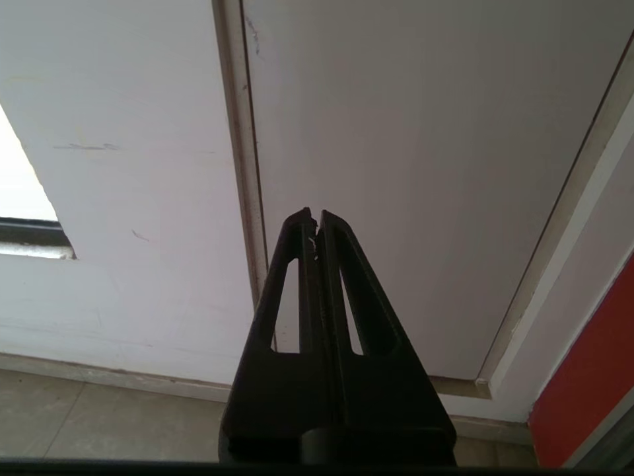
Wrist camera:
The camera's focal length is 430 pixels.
Compute the depth of pixel x=183, y=94 in camera coordinates.
about 25.1 inches

Which object, pixel x=201, y=320 or pixel x=252, y=240, has more distance to the camera?
pixel x=201, y=320

distance camera pixel x=42, y=324
about 43.5 inches

From the camera, how far is pixel x=249, y=135?
about 27.6 inches

Order pixel x=457, y=199 and pixel x=365, y=66 by distance to the camera: which is closest?
pixel x=365, y=66

distance from pixel x=365, y=66 to pixel x=249, y=135?
about 8.3 inches

Say how far pixel x=457, y=199 is from pixel x=183, y=94.
about 18.6 inches

